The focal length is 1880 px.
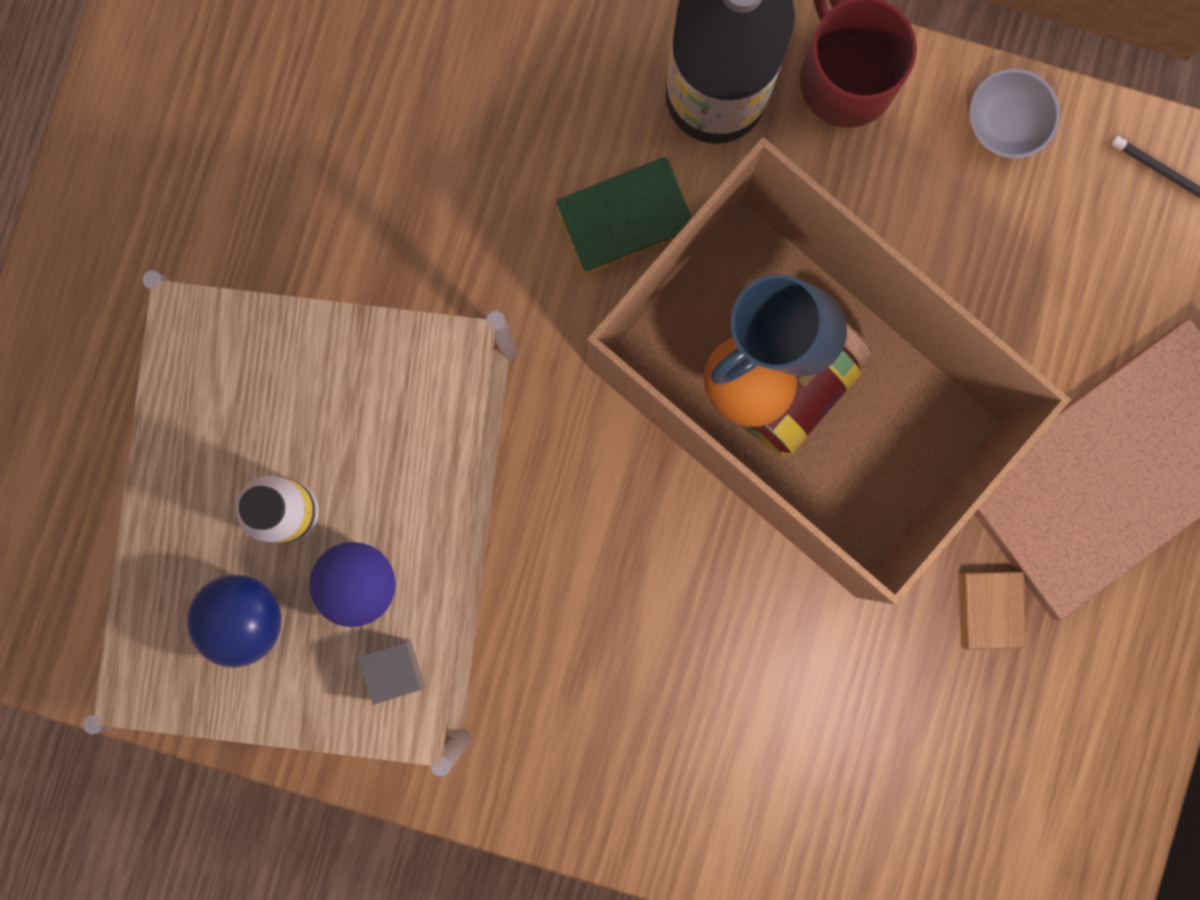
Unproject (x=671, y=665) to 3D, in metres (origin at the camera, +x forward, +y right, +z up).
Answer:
(1.596, 0.061, -0.183)

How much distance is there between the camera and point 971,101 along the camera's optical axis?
5.247 feet

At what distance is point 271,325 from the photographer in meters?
1.390

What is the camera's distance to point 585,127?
1.621 meters

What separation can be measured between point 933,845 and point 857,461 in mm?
331

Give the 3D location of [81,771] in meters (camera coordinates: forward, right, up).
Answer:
(2.380, -0.657, -0.407)

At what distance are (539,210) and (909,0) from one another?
3.303ft

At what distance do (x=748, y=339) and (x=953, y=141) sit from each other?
0.331 meters

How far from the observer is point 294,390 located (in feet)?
4.552

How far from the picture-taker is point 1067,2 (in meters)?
2.350

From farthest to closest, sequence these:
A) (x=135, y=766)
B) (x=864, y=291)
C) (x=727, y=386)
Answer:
(x=135, y=766) → (x=864, y=291) → (x=727, y=386)

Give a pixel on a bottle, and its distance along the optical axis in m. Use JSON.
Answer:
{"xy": [277, 509], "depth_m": 1.272}

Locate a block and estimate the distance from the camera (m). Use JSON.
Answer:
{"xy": [992, 610], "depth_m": 1.566}

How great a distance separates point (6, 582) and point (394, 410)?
0.437 m

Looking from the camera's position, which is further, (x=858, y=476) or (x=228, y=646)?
(x=858, y=476)

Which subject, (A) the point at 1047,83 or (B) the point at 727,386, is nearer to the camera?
(B) the point at 727,386

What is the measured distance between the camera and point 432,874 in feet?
7.784

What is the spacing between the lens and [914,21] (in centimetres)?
243.2

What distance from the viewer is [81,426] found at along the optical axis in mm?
1607
